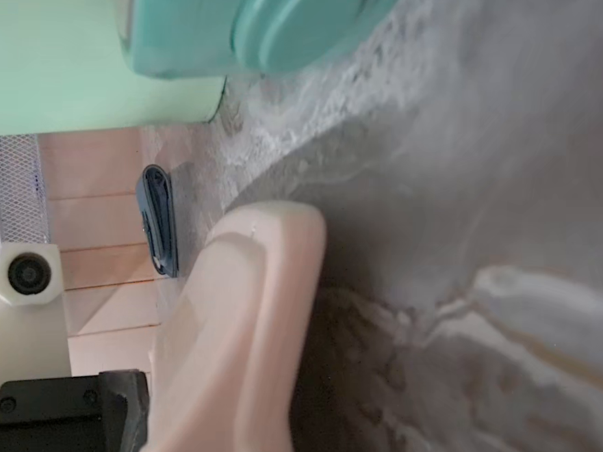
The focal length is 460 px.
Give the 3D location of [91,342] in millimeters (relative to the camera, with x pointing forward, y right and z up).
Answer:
(638, -317, -163)

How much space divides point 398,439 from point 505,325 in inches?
1.35

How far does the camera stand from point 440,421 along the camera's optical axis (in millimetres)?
72

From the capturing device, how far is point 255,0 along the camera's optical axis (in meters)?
0.071

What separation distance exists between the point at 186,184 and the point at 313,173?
0.189 m

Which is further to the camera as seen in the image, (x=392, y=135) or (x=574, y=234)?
(x=392, y=135)

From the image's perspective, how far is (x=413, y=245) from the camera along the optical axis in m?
0.075

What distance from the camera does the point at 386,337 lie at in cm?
8.4

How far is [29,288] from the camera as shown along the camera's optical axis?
21.8 centimetres

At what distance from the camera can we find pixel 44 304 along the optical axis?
8.63 inches

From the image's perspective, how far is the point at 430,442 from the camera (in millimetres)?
74

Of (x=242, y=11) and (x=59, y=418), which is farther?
(x=59, y=418)

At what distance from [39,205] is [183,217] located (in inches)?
13.16

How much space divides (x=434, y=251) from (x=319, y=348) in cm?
4.9

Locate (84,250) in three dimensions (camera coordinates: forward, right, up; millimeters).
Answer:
(635, -321, -33)

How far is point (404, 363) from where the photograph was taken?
0.080 m

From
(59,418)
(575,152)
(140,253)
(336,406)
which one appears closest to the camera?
(575,152)

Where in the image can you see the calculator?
(235, 440)
